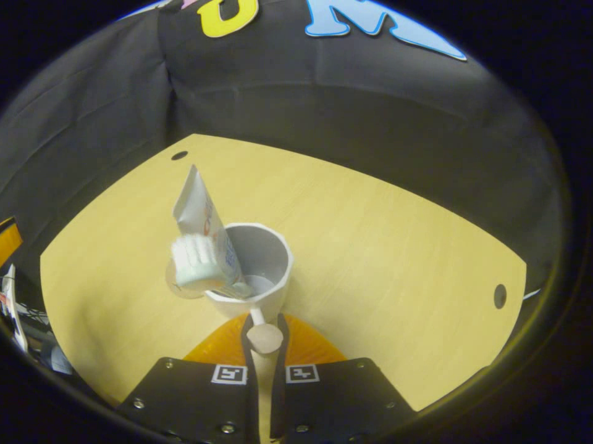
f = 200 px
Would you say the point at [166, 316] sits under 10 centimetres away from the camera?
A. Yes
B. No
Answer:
B
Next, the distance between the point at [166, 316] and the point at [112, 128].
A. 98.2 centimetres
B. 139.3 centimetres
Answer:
A
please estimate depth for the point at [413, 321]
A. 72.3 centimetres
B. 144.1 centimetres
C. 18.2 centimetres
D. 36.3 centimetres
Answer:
C
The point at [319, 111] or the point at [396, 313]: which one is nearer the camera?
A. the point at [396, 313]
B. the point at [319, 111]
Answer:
A
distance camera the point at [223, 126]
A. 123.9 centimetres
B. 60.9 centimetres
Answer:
B
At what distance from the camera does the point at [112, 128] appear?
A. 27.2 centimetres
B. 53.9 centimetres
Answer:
B
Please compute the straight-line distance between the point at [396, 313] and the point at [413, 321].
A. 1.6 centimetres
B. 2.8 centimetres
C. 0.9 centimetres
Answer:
B
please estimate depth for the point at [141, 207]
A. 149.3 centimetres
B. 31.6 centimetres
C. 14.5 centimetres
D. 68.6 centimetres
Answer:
B
